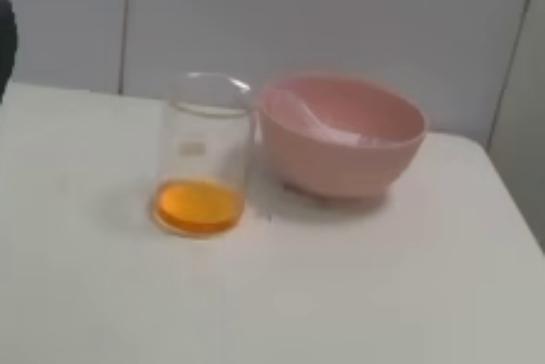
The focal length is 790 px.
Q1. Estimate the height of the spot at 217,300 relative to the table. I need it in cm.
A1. Approx. 0.0 centimetres.

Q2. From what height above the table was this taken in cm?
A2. Approx. 34.4 centimetres.

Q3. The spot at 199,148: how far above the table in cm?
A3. Approx. 5.7 centimetres.

